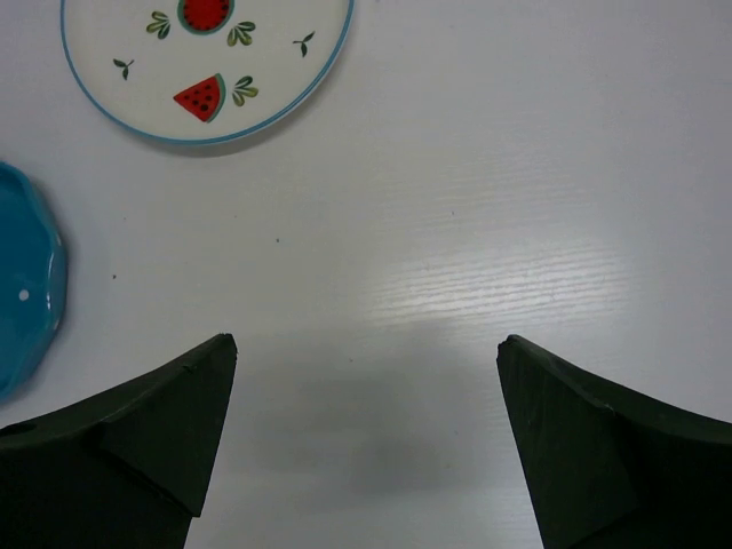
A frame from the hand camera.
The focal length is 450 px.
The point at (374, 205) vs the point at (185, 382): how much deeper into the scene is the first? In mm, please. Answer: 181 millimetres
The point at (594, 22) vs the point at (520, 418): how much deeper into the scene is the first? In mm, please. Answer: 162 millimetres
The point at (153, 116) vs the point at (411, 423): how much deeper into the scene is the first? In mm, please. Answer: 41 millimetres
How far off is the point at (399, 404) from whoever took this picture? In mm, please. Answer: 273 millimetres
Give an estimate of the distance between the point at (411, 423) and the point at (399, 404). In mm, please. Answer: 13 millimetres
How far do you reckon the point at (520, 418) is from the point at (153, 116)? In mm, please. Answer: 310 millimetres
